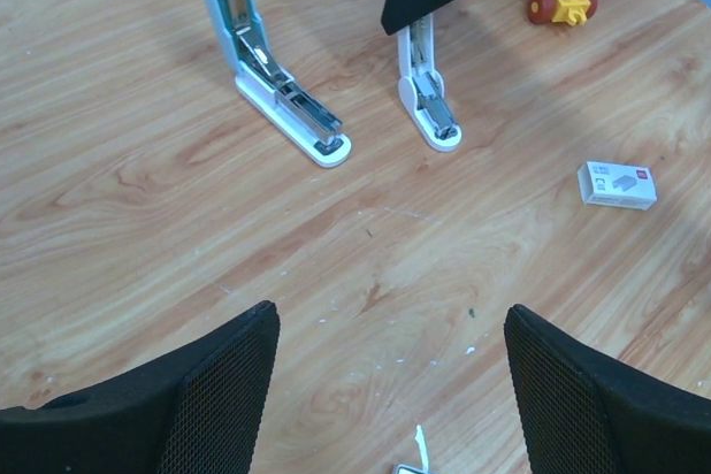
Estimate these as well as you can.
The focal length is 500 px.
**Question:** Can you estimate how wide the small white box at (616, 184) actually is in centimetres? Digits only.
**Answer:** 3.5

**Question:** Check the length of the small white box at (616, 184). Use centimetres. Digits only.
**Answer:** 5.8

